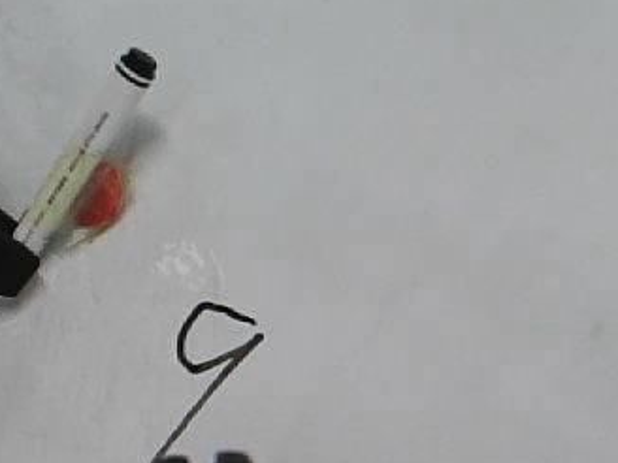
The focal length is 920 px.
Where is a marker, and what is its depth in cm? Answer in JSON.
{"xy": [132, 74], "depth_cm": 36.5}
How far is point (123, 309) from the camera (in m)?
0.368
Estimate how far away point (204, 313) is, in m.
0.351
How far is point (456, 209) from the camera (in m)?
0.315
